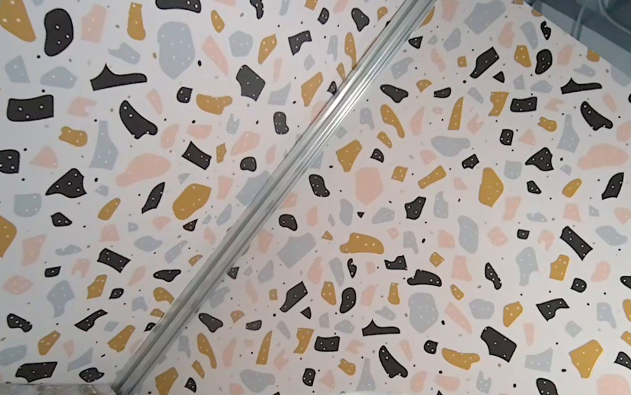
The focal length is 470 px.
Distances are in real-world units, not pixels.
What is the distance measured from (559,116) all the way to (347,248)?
1.327 feet

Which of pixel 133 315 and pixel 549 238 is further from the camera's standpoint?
pixel 133 315

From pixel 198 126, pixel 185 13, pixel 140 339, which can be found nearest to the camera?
pixel 185 13

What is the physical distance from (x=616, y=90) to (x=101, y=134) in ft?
2.48

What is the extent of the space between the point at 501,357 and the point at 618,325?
17.5 cm

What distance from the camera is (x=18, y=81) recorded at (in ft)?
1.73

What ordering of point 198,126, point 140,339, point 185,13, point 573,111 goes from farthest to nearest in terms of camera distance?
point 140,339, point 573,111, point 198,126, point 185,13

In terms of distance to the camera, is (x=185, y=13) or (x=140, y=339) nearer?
(x=185, y=13)

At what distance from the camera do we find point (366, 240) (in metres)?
0.80

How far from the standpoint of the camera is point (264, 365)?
0.79 metres

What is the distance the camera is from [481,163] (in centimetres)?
77.8

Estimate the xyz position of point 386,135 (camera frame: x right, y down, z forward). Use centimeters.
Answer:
(12.8, -9.3, 84.4)

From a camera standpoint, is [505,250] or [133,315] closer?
[505,250]

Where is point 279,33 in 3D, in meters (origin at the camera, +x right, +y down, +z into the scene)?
(-0.044, -0.204, 0.719)

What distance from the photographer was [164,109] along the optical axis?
0.65 m

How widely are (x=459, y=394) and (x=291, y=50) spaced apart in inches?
21.44

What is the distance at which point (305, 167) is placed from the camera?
87.2 cm

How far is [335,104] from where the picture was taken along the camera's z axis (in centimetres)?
85.9

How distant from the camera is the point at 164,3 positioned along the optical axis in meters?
0.59

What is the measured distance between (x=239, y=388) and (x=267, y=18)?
534 millimetres

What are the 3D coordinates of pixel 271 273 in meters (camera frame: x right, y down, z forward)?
(-0.074, 0.131, 0.837)

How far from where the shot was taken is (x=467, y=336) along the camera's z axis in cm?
69.4

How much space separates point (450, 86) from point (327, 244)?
13.00 inches
